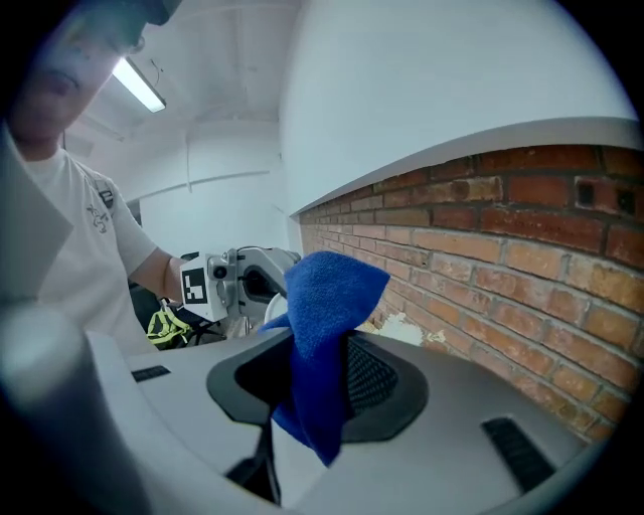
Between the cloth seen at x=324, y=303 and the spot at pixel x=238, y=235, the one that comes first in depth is the cloth seen at x=324, y=303.
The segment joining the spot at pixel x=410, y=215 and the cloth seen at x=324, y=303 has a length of 0.425m.
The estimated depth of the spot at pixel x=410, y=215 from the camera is 0.401m.
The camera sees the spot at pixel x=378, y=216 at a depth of 0.539m.
